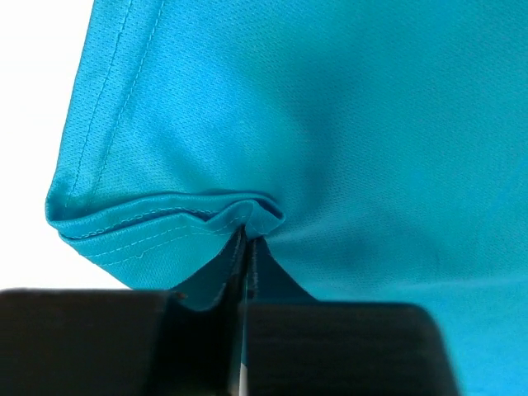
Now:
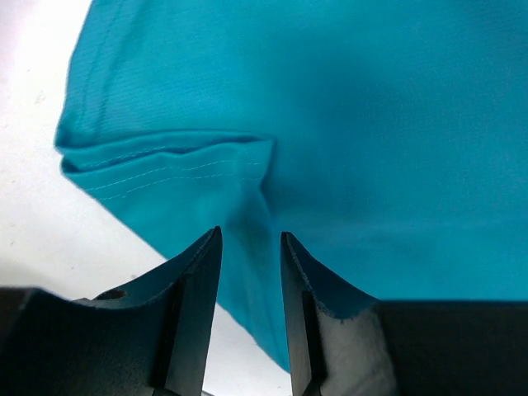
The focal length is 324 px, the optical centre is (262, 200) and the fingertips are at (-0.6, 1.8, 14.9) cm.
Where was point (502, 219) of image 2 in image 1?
[504, 274]
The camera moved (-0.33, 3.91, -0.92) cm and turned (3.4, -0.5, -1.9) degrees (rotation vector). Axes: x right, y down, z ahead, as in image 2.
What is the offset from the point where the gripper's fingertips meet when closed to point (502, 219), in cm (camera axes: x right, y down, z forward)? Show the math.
In image 1: (504, 274)
Lens distortion: small
With the camera's turn undone = (504, 274) rotated by (-3.4, 0.5, 1.9) degrees = (509, 303)
Shift in y = 303 - 219 = 84 px
Pixels from centre = 303 - 200 = 103 px
Depth = (focal length * move down - pixels from centre * move ahead) / shift = (324 * 3.91 - 103 * (-0.92)) / 84 = (1266.84 - (-94.76)) / 84 = 1361.6 / 84 = 16.2 cm
Right of the camera = (x - centre x) * depth / focal length = (502 - 262) * 16.2 / 324 = 12.0 cm
Down from the camera = (y - centre y) * depth / focal length = (219 - 200) * 16.2 / 324 = 1.0 cm
Offset = (right, down, depth) - fingertips = (12.0, 1.0, 16.2) - (-0.6, 1.8, 14.9) = (12.6, -0.8, 1.3) cm
Would closing now pinch that exact spot? no
